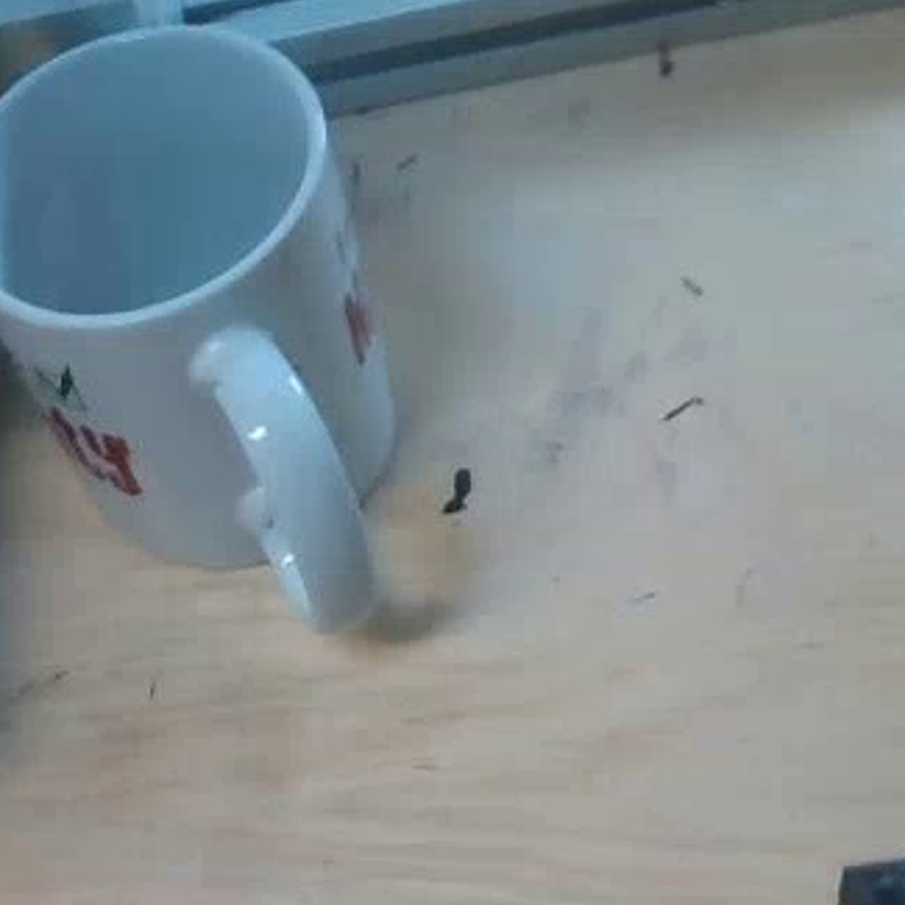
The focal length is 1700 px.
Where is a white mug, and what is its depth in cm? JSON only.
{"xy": [148, 260], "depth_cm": 40.9}
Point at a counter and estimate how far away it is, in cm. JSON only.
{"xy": [566, 789], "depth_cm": 36.2}
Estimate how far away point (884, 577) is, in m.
0.369
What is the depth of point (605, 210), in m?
0.438
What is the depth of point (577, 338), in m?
0.420
